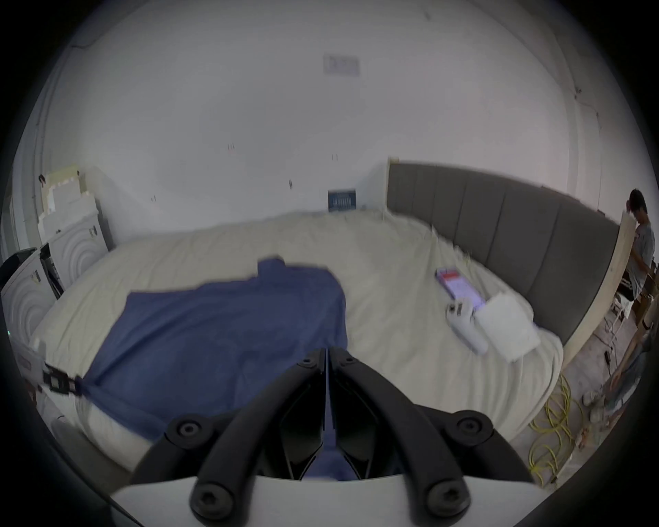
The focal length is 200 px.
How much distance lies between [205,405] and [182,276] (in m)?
0.455

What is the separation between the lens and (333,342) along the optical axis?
31.7 cm

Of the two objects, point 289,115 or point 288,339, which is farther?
point 289,115

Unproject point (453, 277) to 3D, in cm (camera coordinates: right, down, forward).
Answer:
(33.2, 3.5, 45.8)

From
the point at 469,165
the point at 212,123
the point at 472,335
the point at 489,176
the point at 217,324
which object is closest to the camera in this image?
the point at 472,335

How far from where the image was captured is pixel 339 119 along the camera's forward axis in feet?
3.068

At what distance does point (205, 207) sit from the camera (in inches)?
40.78

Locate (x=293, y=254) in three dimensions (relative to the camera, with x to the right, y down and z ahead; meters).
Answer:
(-0.115, -0.030, 0.612)

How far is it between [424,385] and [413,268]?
12.74 inches

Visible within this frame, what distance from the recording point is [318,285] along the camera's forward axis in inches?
17.47

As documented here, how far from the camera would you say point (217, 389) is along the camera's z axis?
0.235 m

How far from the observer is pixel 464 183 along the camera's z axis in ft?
1.592

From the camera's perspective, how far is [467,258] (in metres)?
0.484

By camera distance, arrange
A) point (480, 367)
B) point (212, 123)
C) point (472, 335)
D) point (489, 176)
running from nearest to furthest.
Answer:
point (480, 367)
point (472, 335)
point (489, 176)
point (212, 123)

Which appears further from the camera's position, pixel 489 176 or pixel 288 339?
pixel 489 176

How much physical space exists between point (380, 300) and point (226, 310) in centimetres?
34.4

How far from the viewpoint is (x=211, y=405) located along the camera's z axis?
0.209 m

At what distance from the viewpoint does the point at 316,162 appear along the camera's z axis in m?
1.042

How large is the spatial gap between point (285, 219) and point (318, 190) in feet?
0.946

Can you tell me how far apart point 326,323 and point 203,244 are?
0.713 meters

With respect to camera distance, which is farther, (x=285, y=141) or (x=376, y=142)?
(x=376, y=142)

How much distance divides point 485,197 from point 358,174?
2.739 feet

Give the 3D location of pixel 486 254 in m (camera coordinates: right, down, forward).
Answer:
(0.438, -0.026, 0.433)
